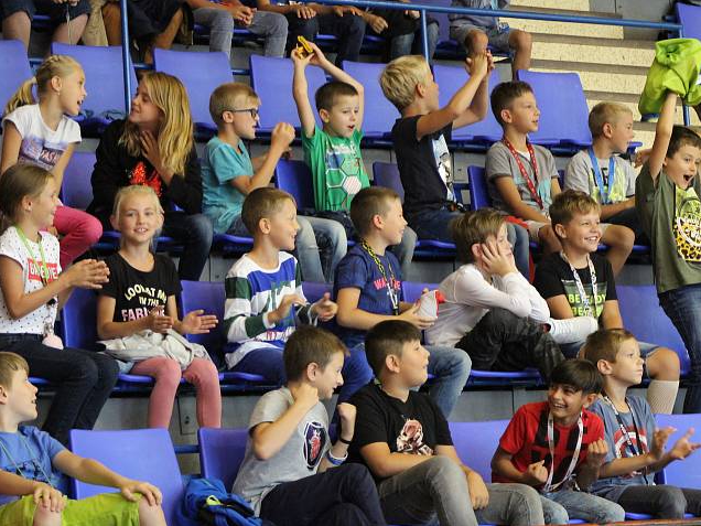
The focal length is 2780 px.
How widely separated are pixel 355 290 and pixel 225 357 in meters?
0.58

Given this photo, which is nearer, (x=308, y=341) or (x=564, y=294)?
(x=308, y=341)

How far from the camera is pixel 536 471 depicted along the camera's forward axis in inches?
355

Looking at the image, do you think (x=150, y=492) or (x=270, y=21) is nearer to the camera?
(x=150, y=492)

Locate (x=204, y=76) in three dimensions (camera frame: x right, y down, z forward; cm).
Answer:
(-71, -90, 1340)

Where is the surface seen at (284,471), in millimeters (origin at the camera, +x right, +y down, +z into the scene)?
(-207, 658, 8767)

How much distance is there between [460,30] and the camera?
15334 millimetres

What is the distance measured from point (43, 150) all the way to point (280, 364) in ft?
6.39

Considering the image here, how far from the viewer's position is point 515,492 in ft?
29.0

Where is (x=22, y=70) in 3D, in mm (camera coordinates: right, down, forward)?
(-1495, -880, 12663)

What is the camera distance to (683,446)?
9.37 metres

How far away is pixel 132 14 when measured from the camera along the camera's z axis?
1403cm

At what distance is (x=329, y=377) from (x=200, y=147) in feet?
13.4

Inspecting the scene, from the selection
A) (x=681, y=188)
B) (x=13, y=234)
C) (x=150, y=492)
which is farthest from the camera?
(x=681, y=188)

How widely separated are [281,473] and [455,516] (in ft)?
2.39

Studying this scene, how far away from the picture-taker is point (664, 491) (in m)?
9.44

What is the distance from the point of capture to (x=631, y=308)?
1232cm

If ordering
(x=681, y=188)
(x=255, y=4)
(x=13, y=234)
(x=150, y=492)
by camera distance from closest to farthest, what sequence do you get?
1. (x=150, y=492)
2. (x=13, y=234)
3. (x=681, y=188)
4. (x=255, y=4)

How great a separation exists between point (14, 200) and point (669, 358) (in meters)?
2.89

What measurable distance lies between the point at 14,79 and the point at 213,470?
4.13 metres

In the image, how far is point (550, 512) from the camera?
29.4 ft

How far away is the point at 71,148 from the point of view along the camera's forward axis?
11.4 meters

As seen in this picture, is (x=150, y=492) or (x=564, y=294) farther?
(x=564, y=294)
